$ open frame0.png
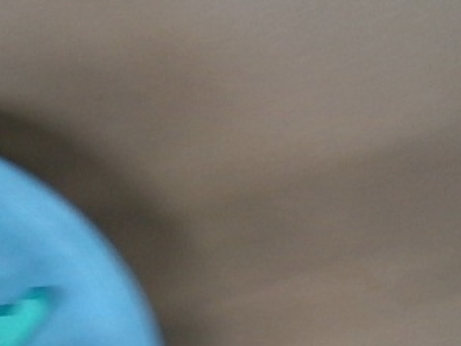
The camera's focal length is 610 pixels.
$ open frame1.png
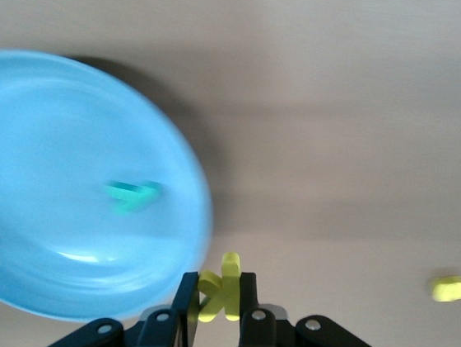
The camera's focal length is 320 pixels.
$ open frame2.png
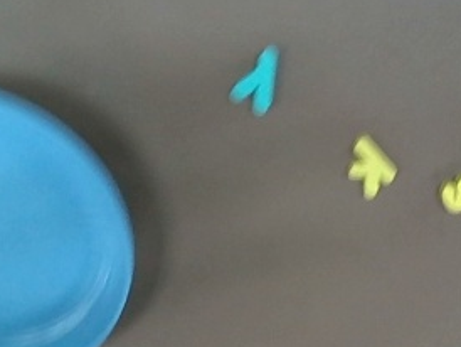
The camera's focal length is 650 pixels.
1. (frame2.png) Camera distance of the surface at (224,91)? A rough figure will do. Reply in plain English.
Approximately 39 cm.
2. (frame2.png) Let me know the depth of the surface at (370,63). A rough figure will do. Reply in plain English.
Close to 38 cm.
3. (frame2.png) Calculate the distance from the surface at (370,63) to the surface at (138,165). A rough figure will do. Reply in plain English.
About 15 cm apart.
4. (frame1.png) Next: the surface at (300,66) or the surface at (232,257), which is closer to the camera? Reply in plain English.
The surface at (232,257) is nearer.
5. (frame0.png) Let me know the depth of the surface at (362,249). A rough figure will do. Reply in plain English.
Roughly 23 cm.
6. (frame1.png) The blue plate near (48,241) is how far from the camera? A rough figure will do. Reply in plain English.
25 cm or so.
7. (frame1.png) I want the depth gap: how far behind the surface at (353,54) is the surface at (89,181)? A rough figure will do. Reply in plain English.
4 cm more distance.
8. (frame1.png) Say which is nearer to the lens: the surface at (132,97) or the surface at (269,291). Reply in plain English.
The nearer one is the surface at (132,97).
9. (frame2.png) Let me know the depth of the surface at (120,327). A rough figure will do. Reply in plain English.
Roughly 44 cm.
